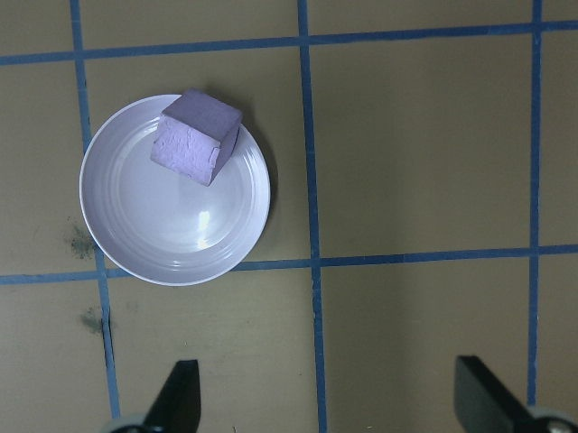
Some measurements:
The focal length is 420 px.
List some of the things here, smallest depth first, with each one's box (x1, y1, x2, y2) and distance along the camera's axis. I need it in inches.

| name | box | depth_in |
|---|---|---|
| purple foam block | [151, 89, 242, 186] | 14.4 |
| white plate | [79, 95, 270, 285] | 18.0 |

